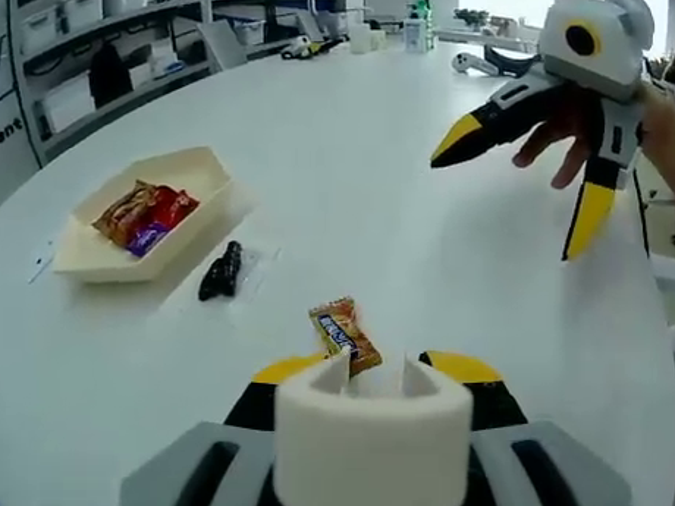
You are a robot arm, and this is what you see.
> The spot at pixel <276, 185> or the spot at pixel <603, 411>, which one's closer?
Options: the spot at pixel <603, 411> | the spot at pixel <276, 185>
the spot at pixel <603, 411>
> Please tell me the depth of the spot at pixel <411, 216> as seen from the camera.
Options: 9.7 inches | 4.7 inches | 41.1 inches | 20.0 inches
9.7 inches
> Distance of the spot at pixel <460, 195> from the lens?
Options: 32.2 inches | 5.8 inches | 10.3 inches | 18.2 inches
10.3 inches
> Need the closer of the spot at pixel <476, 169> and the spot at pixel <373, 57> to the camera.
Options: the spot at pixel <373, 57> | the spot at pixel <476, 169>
the spot at pixel <476, 169>
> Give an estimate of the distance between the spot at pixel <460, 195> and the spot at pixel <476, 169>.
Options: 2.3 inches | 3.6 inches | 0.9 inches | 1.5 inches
2.3 inches
